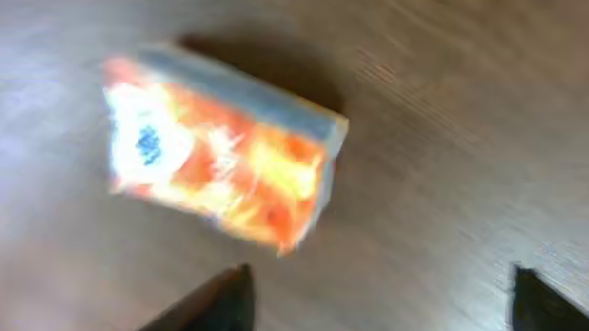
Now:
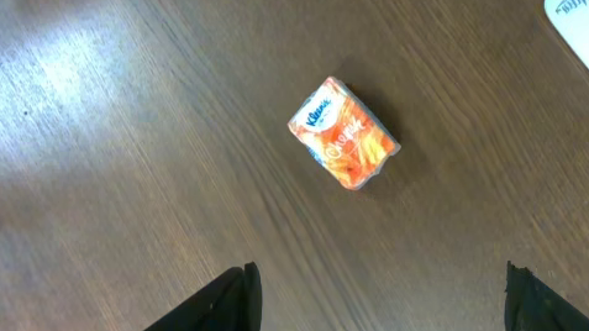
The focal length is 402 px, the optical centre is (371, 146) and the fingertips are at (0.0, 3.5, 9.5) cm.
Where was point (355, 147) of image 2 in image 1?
[256, 172]
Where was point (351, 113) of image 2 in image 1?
[200, 115]
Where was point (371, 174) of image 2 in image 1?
[313, 214]
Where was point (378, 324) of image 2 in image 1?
out of view
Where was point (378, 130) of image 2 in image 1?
[272, 127]
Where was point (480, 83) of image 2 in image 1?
out of view
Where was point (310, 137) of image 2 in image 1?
[166, 189]
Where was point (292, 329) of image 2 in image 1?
out of view
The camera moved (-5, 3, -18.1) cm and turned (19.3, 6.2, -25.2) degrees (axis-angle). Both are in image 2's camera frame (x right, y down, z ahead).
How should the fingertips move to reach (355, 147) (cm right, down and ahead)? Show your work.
Match in image 1: (256, 172)
Lens distortion: small
Corrected for the turn = (256, 172) rotated by (-19.3, -6.2, 25.2) degrees = (168, 246)
Parallax in x = 168 - 355 = -187 px
Pixels from centre = 168 - 371 = -203 px
Depth = (focal length * move right - pixels from centre * move ahead) / parallax = (402 * (-5) - (-203) * (-18.1)) / (-187) = (-2010 - 3674.3) / (-187) = -5684.3 / (-187) = 30.4 cm
Right of the camera = (x - centre x) * depth / focal length = (355 - 371) * 30.4 / 402 = -1.2 cm
Down from the camera = (y - centre y) * depth / focal length = (147 - 146) * 30.4 / 402 = 0.1 cm
From the fingertips = (right, down, depth) - fingertips = (-1.2, 0.1, 30.4) - (0.0, 3.5, 9.5) = (-1.2, -3.4, 20.9) cm
Between the fingers? no
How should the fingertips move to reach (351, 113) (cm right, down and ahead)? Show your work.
Match in image 1: (200, 115)
Lens distortion: small
Corrected for the turn = (200, 115) rotated by (-19.3, -6.2, 25.2) degrees = (149, 165)
Parallax in x = 149 - 351 = -202 px
Pixels from centre = 149 - 371 = -222 px
Depth = (focal length * move right - pixels from centre * move ahead) / parallax = (402 * (-5) - (-222) * (-18.1)) / (-202) = (-2010 - 4018.2) / (-202) = -6028.2 / (-202) = 29.8 cm
Right of the camera = (x - centre x) * depth / focal length = (351 - 371) * 29.8 / 402 = -1.5 cm
Down from the camera = (y - centre y) * depth / focal length = (113 - 146) * 29.8 / 402 = -2.4 cm
From the fingertips = (right, down, depth) - fingertips = (-1.5, -2.4, 29.8) - (0.0, 3.5, 9.5) = (-1.5, -5.9, 20.3) cm
Between the fingers? no
